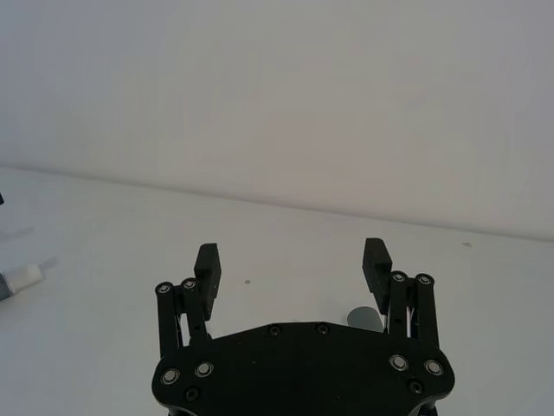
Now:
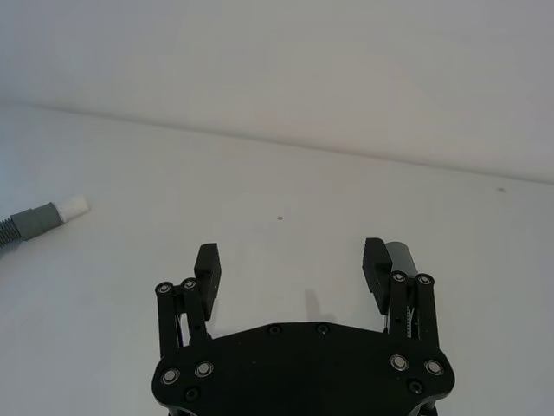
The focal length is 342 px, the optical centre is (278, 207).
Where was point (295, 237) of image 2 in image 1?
[263, 302]
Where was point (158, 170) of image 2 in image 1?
[123, 232]
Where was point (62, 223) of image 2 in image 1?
[11, 294]
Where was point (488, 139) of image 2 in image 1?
[450, 198]
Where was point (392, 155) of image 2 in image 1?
[360, 213]
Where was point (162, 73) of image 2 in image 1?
[131, 134]
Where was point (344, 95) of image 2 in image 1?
[311, 157]
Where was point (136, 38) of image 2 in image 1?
[106, 101]
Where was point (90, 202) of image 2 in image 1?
[46, 269]
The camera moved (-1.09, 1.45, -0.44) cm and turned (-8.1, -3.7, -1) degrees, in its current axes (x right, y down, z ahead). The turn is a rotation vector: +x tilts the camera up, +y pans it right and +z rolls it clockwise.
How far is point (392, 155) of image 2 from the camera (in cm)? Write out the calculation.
Same point in image 1: (360, 213)
Lens distortion: small
Without the rotation = (360, 213) rotated by (8.1, 3.7, 1) degrees = (385, 166)
Parallax in y = 166 - 155 = 11 px
Pixels from centre = 166 - 207 = -41 px
Depth = (focal length * move down - pixels from centre * move ahead) / parallax = (342 * 1.45 - (-41) * (-0.44)) / 11 = (495.9 - 18.04) / 11 = 477.86 / 11 = 43.4 cm
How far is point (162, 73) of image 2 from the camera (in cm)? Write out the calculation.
Same point in image 1: (131, 134)
Lens distortion: small
Without the rotation = (131, 134) rotated by (8.1, 3.7, 1) degrees = (153, 82)
Parallax in x = 153 - 162 = -9 px, too small to triangulate
Depth by eye ~ 47.3 cm
